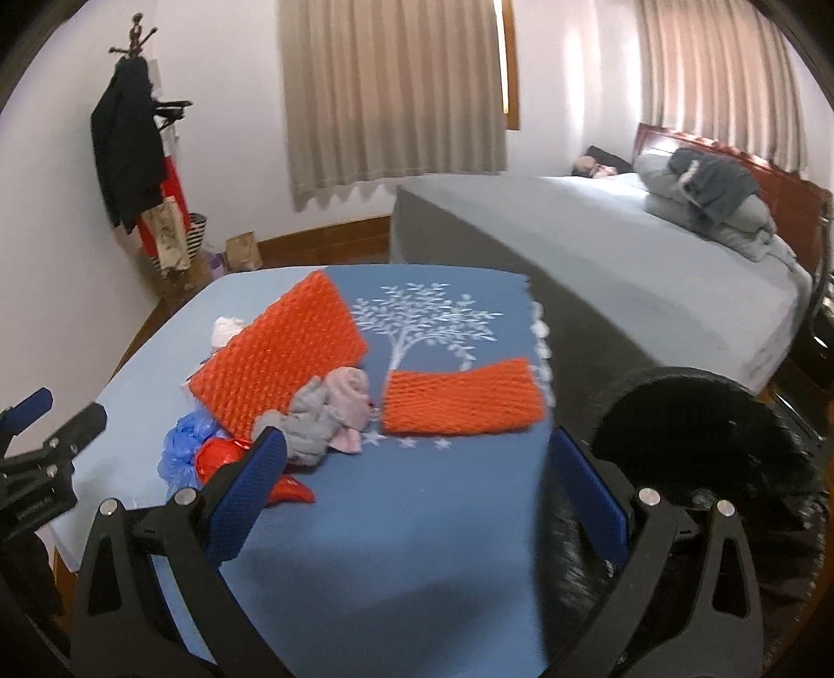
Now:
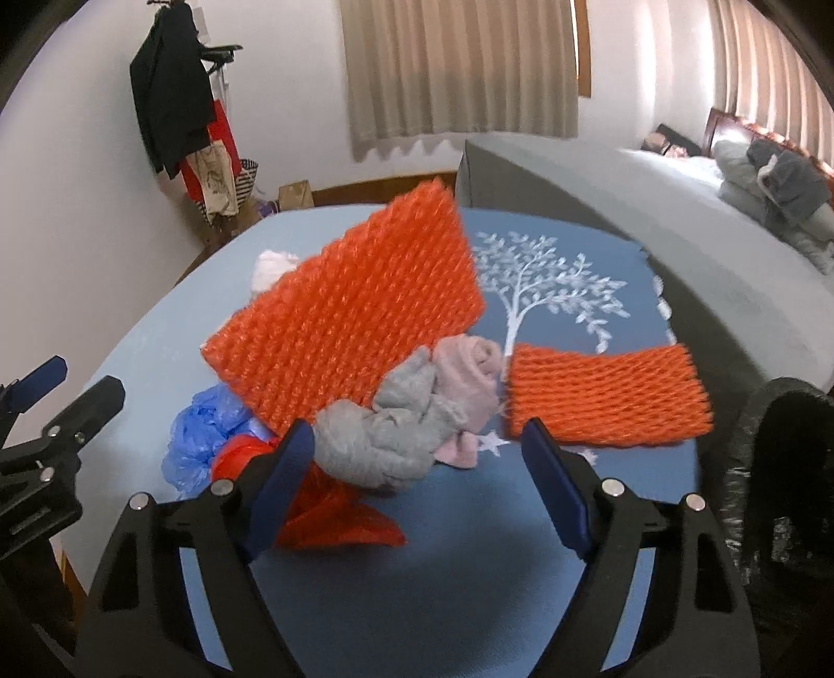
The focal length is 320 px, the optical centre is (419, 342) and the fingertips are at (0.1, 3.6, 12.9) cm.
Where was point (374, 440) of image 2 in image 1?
[285, 428]
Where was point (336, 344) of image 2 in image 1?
[266, 378]
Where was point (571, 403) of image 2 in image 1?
[428, 407]
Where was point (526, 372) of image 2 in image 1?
[395, 389]
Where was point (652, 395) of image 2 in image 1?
[494, 396]
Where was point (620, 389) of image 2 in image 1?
[468, 395]
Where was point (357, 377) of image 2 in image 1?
[282, 397]
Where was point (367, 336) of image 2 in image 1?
[285, 372]
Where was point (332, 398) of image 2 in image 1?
[265, 411]
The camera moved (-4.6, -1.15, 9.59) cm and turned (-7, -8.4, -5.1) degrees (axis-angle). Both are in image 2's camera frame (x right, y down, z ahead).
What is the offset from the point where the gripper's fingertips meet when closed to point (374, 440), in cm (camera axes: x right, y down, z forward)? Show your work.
Match in image 1: (285, 428)
Lens distortion: too large to triangulate
Depth ≈ 11.8 cm
Right of the camera ≈ -1.7 cm
Down from the camera ≈ 3.8 cm
From the fingertips = (right, down, depth) - fingertips = (-1.7, 3.8, 11.8) - (0.1, 3.6, 12.9) = (-1.8, 0.2, -1.1) cm
Would the fingertips close on that exact spot? yes
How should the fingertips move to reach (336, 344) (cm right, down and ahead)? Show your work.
Match in image 1: (266, 378)
Lens distortion: too large to triangulate
Depth ≈ 14.3 cm
Right of the camera = (x - centre x) * depth / focal length = (336 - 419) * 14.3 / 320 = -3.7 cm
Down from the camera = (y - centre y) * depth / focal length = (344 - 342) * 14.3 / 320 = 0.1 cm
From the fingertips = (right, down, depth) - fingertips = (-3.7, 0.1, 14.3) - (0.1, 3.6, 12.9) = (-3.8, -3.5, 1.4) cm
Would the fingertips close on that exact spot? no
